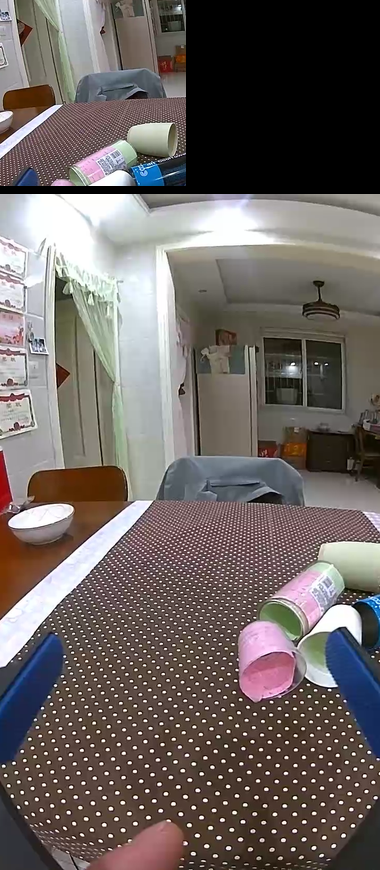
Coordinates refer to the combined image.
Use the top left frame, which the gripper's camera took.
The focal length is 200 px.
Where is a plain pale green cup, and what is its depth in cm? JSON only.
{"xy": [153, 139], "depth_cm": 42.4}
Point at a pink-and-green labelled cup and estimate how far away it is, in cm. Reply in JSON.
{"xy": [105, 165], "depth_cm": 36.2}
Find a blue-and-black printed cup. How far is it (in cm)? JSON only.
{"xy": [164, 176], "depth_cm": 30.7}
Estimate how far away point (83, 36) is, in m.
2.423
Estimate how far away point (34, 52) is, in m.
2.418
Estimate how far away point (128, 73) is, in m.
1.129
